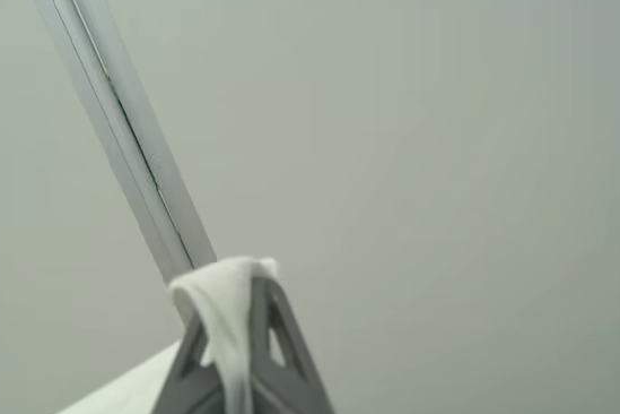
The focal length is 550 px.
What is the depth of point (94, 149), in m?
0.589
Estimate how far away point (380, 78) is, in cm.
56.4
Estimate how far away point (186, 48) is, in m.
0.569
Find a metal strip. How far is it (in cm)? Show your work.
Location: (95, 83)
Opposite edges: (70, 74), (124, 49)
Span in the image = √((124 - 70)² + (74 - 49)²) = 60 px
True span ≈ 6.3 cm
Distance from the camera = focal length · true span / span in the image = 550 · 6.3 / 60 = 57.8 cm
